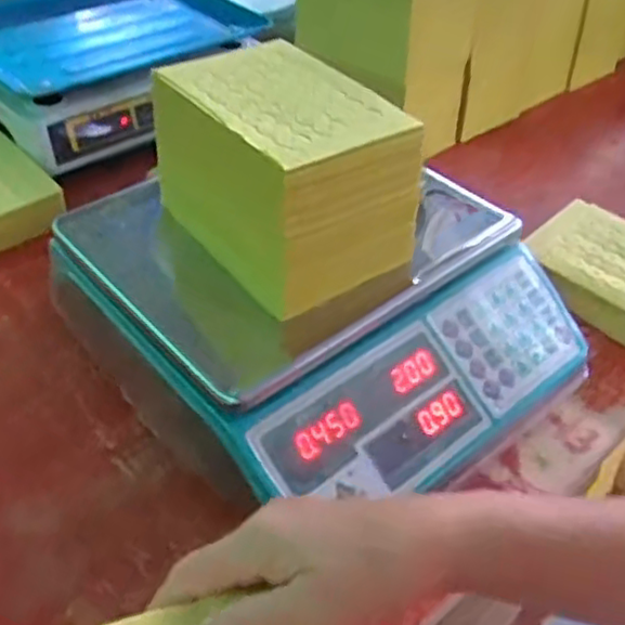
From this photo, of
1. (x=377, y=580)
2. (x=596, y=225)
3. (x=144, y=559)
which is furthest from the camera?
(x=596, y=225)

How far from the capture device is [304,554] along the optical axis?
12.76 inches

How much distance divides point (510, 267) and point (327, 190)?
0.203 metres

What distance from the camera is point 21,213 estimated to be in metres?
0.634

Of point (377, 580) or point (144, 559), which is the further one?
point (144, 559)

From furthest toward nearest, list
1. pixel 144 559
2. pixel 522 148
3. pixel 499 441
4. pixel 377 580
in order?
pixel 522 148 > pixel 499 441 > pixel 144 559 > pixel 377 580

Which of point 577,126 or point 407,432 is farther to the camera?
point 577,126

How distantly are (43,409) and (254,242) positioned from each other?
211mm

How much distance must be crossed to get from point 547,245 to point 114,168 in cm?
41.9

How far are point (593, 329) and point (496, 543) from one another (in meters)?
0.343

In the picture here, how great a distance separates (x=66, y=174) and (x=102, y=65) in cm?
11.5

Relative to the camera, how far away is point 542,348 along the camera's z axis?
0.563 meters

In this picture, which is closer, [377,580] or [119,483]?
[377,580]

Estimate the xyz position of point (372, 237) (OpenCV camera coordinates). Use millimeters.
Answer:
(40, -51, 492)

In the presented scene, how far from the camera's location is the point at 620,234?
0.674 m

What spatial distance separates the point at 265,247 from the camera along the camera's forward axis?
44.9 cm

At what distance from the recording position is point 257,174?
43.0 centimetres

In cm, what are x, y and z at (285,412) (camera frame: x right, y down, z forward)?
(-1.7, 6.1, 45.6)

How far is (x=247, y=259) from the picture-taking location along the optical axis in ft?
1.551

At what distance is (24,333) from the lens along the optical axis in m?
0.579

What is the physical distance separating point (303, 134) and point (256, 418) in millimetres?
177

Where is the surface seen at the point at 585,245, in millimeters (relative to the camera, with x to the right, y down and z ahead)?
(243, -61, 659)

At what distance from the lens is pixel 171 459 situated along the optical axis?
0.499m
